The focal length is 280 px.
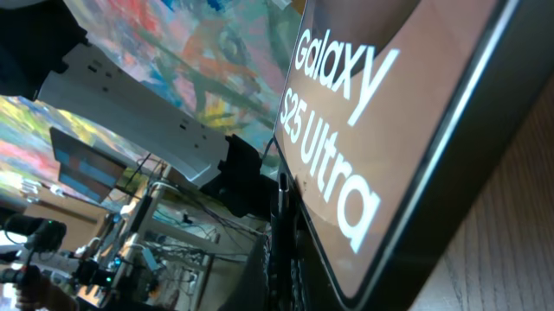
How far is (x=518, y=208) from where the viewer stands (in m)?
0.225

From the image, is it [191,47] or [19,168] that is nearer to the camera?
[191,47]

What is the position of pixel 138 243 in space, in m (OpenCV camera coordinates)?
(-0.655, 0.432, 1.350)

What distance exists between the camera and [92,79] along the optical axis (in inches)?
10.85

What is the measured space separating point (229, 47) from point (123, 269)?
1.115 metres

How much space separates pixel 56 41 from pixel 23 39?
0.079ft

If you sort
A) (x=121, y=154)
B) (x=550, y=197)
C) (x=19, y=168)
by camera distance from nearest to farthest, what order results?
(x=550, y=197)
(x=121, y=154)
(x=19, y=168)

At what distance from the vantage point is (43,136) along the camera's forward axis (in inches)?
74.57

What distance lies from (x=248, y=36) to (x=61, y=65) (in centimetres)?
69.1

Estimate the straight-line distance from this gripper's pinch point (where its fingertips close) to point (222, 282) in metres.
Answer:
2.120

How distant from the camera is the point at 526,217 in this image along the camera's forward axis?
21.8 centimetres

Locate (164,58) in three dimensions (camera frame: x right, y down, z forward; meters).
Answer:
(-0.406, -0.357, 1.038)

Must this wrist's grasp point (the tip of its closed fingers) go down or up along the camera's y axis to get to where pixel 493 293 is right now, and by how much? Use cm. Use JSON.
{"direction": "down", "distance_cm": 7.2}

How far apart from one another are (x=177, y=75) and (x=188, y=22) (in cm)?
25.7

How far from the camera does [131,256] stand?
1318 millimetres

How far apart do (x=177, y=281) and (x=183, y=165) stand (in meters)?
2.606

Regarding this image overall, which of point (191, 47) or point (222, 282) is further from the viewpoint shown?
point (222, 282)

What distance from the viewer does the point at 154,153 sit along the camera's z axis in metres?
0.327

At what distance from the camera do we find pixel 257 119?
118.4cm

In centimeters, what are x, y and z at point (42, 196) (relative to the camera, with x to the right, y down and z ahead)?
(-248.4, 45.6, 298.1)

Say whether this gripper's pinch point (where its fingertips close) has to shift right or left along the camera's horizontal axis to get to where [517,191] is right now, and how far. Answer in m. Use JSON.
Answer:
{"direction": "right", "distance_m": 0.202}

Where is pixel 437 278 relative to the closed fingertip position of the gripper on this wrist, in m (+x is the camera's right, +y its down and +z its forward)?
(0.145, 0.076, 0.152)

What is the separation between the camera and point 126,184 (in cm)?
176.1

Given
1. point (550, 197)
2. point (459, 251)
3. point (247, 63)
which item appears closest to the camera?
point (550, 197)

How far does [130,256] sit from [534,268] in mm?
1464

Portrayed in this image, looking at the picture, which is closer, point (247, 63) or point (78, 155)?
point (247, 63)

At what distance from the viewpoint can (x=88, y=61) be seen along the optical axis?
27.9 centimetres
